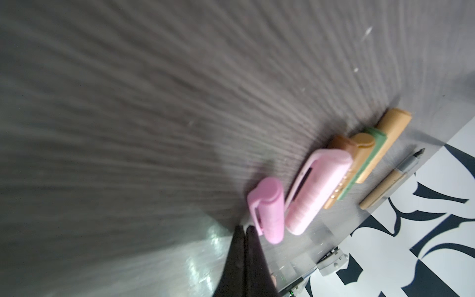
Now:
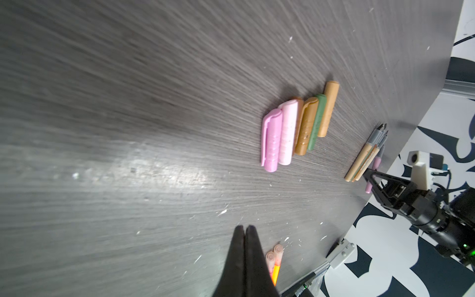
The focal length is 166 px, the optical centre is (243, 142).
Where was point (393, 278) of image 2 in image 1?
[382, 293]
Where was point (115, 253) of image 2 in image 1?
out of view
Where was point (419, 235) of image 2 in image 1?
[419, 258]
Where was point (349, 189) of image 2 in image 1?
[359, 211]
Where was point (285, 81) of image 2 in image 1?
[331, 111]
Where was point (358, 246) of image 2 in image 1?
[350, 256]
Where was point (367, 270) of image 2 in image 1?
[356, 280]
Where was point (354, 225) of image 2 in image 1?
[351, 234]
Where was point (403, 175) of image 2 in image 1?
[415, 193]
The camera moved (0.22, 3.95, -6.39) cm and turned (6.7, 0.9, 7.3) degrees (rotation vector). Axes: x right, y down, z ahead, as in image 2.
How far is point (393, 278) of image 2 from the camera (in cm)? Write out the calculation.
In image 1: (382, 293)
Lens distortion: small, but non-square pixels can throw off triangulation
Depth ≈ 59.7 cm
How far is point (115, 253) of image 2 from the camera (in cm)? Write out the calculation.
In image 1: out of view, so can't triangulate
Depth ≈ 11.8 cm
